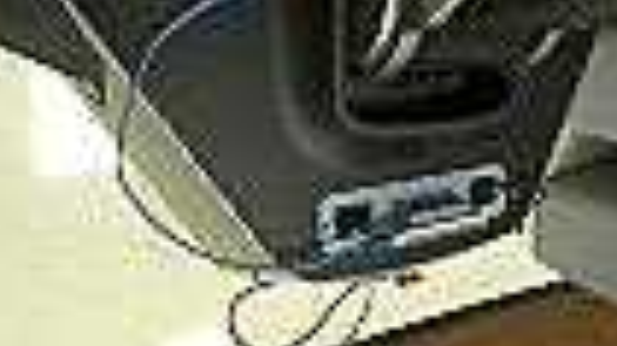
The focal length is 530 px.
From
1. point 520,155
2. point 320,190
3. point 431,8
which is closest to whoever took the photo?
point 431,8

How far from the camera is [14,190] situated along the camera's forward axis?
2.205ft

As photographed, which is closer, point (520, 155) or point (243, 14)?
point (243, 14)

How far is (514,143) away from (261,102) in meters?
0.293

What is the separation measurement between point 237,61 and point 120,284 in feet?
1.570

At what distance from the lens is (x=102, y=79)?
1.379 feet

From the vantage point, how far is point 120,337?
0.774 m

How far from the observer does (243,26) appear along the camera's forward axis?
394mm

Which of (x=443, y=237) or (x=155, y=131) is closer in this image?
(x=155, y=131)

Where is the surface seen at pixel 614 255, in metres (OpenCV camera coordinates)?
(0.569, 0.153, 0.966)

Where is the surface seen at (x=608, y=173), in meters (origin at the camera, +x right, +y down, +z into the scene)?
(0.636, 0.000, 1.102)

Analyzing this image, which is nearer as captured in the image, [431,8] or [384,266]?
[431,8]

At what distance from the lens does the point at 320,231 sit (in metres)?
0.447

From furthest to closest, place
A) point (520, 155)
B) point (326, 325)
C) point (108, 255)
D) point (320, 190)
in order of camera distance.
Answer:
point (326, 325), point (108, 255), point (520, 155), point (320, 190)

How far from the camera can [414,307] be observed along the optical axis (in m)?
1.017

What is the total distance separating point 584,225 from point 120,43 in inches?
37.26

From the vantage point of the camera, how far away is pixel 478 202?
53.8 cm

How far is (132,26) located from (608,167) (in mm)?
1092

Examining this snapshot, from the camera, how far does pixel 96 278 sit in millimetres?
739

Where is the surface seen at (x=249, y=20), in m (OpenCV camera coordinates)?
(-0.043, -0.113, 0.395)

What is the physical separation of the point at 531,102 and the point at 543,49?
12.4 centimetres

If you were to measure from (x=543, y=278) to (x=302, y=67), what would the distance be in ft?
3.301

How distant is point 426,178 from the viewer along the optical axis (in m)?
0.494
